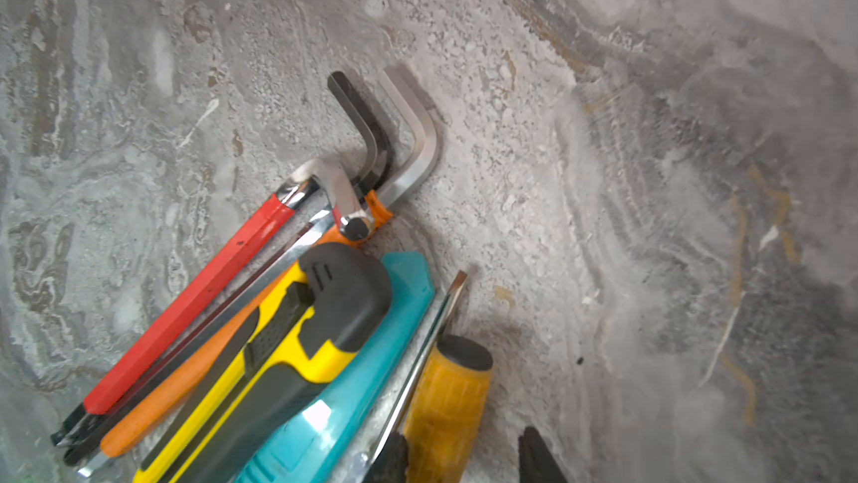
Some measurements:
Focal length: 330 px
From the camera's view, does putting your hand on the left side of the yellow knife at (289, 361) and pushing move the yellow knife at (289, 361) toward the orange screwdriver at (445, 406)?
A. yes B. no
A.

In a NumPy image array indexed as img[row, col] with row 0 at the top, is the row index of the thin screwdriver at (445, 308) larger than that of the orange screwdriver at (445, 406)?
A. yes B. no
B.

If the robot visits the thin screwdriver at (445, 308) first and then the yellow knife at (289, 361), which way does it travel between them, right or left?
A. left B. right
A.

